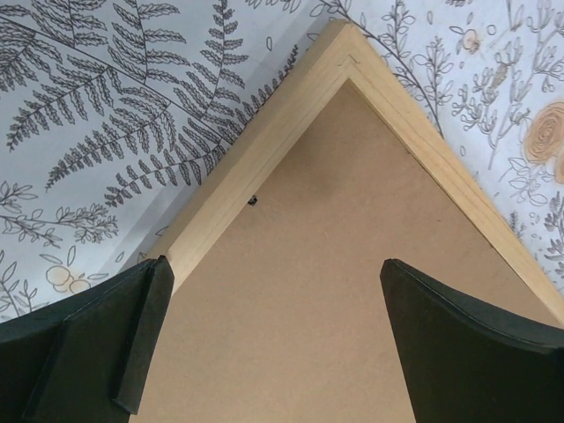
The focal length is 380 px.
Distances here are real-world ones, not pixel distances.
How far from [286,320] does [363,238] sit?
0.197ft

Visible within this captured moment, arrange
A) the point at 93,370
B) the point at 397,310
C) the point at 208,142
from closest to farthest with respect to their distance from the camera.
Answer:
the point at 93,370 → the point at 397,310 → the point at 208,142

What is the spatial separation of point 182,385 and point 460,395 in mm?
150

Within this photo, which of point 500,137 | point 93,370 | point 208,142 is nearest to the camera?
point 93,370

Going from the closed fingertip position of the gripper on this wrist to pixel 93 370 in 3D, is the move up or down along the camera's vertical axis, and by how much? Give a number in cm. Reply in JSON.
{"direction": "down", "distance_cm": 1.8}

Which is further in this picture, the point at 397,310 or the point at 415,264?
the point at 415,264

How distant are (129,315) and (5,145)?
77 mm

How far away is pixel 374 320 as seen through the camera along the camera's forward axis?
0.230m

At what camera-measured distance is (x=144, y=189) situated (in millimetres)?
155

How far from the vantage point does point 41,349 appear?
0.229 feet

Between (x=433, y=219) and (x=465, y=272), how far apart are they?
5.7 cm

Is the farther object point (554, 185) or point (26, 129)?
point (554, 185)

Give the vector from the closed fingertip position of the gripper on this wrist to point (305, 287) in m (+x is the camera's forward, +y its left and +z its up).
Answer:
(0.049, -0.015, -0.020)

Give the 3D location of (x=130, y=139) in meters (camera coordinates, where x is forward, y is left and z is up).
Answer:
(0.146, 0.058, 0.028)

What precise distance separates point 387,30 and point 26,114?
14.7cm

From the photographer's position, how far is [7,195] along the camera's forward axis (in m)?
0.138

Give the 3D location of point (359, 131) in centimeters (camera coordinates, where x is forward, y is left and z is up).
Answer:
(17.2, -3.5, 3.6)

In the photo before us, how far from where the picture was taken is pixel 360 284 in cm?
21.2

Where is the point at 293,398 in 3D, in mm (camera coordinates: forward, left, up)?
(233, -7, -116)

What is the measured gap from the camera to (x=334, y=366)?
23.5 cm

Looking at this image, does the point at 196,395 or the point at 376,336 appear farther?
the point at 376,336

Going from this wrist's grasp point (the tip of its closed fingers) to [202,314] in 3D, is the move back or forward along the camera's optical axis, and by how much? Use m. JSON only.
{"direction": "forward", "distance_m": 0.031}

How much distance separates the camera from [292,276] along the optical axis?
19.2cm

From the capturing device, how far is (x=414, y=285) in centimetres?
11.4

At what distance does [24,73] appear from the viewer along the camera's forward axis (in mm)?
125

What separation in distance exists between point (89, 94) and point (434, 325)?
0.135 m

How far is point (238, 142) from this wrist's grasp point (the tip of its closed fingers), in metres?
0.052
